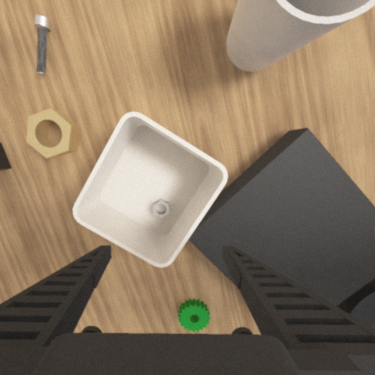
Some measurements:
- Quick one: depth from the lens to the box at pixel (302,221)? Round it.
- 8 in
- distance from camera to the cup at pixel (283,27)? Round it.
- 5 in
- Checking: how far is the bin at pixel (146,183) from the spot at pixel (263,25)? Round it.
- 6 in
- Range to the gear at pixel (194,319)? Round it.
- 9 in
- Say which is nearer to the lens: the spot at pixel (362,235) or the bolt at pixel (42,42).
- the bolt at pixel (42,42)
